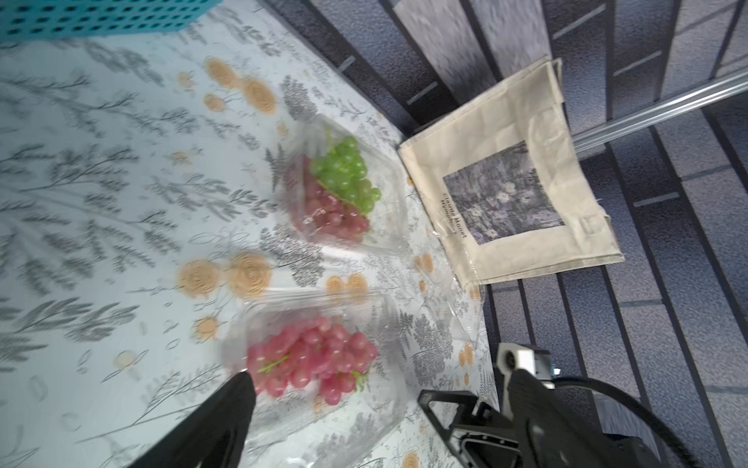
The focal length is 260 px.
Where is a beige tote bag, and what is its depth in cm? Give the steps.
Location: (520, 221)
Endpoints: (472, 100), (537, 275)
Span in the image = √((537 − 472)² + (275 − 100)²) = 187 px
True span ≈ 34.7 cm
Distance from the camera = focal length × true span ÷ span in the image = 260 × 34.7 ÷ 187 = 48.2 cm
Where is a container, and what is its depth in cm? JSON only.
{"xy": [370, 410], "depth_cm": 32.5}
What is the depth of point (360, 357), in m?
0.278
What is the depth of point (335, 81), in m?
0.428
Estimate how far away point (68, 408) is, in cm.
15.1
